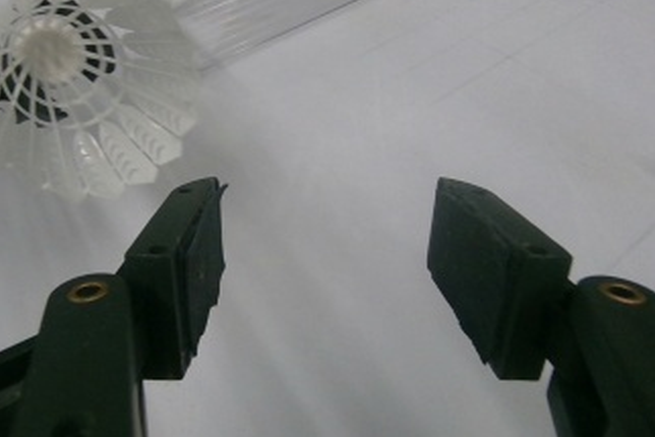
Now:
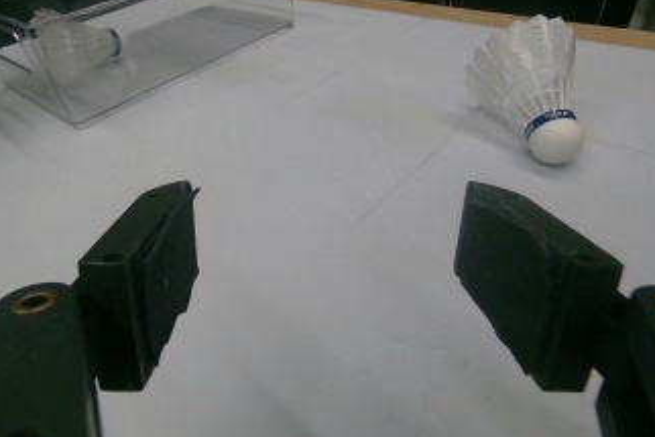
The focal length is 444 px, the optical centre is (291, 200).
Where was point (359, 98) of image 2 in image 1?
[542, 109]
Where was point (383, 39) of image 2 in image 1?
[575, 8]
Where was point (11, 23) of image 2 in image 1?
out of view
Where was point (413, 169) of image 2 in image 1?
[620, 255]
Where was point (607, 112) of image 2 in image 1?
out of view
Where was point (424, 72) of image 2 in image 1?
[633, 80]
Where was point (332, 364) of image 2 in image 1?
out of view
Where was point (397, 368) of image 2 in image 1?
out of view
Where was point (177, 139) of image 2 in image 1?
[307, 127]
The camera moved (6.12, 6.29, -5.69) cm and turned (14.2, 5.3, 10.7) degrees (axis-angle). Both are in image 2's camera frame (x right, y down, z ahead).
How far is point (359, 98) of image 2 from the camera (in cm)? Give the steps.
Same point in image 1: (542, 109)
Lens distortion: small
Corrected for the turn = (542, 109) rotated by (-14.2, -5.3, -10.7) degrees = (474, 183)
Parallax in x = 474 - 359 = 115 px
Pixels from centre = 474 - 291 = 183 px
Depth = (focal length * move right - pixels from centre * move ahead) / parallax = (444 * 6.12 - 183 * (-5.69)) / 115 = (2717.28 - (-1041.27)) / 115 = 3758.55 / 115 = 32.7 cm
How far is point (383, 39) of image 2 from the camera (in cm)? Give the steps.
Same point in image 1: (575, 8)
Lens distortion: small
Corrected for the turn = (575, 8) rotated by (-14.2, -5.3, -10.7) degrees = (476, 95)
Parallax in x = 476 - 383 = 93 px
Pixels from centre = 476 - 291 = 185 px
Depth = (focal length * move right - pixels from centre * move ahead) / parallax = (444 * 6.12 - 185 * (-5.69)) / 93 = (2717.28 - (-1052.65)) / 93 = 3769.93 / 93 = 40.5 cm
